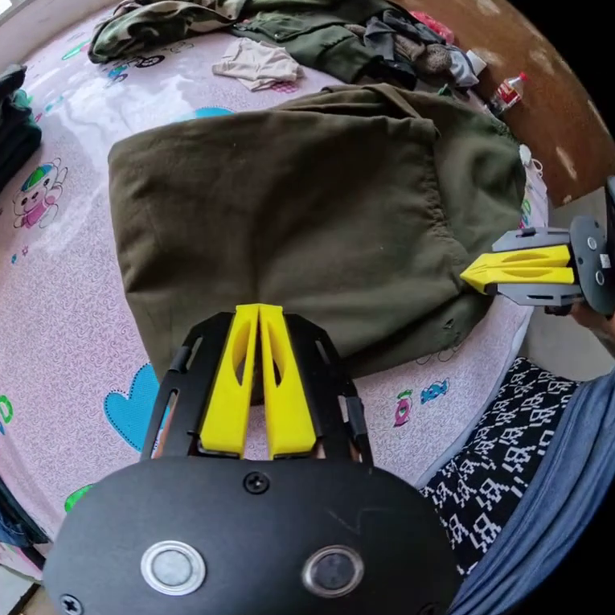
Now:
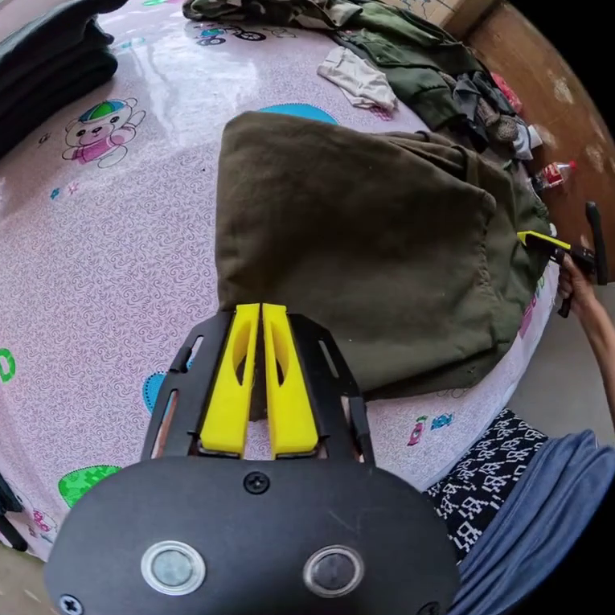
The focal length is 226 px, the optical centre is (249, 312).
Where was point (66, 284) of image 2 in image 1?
[33, 331]
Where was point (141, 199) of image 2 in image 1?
[73, 246]
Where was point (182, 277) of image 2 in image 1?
[113, 304]
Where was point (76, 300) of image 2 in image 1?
[43, 342]
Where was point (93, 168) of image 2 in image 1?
[36, 229]
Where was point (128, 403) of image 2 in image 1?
[96, 423]
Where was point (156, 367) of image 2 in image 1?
[109, 387]
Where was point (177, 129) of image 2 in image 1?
[91, 176]
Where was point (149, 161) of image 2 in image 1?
[74, 212]
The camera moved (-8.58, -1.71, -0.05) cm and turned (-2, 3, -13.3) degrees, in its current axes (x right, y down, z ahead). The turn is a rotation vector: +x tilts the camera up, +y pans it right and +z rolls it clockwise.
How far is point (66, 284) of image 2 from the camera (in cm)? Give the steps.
Match in image 1: (33, 331)
Lens distortion: too large to triangulate
Depth ≈ 19.3 cm
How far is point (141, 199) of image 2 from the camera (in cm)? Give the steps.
Match in image 1: (73, 246)
Lens distortion: too large to triangulate
Depth ≈ 20.2 cm
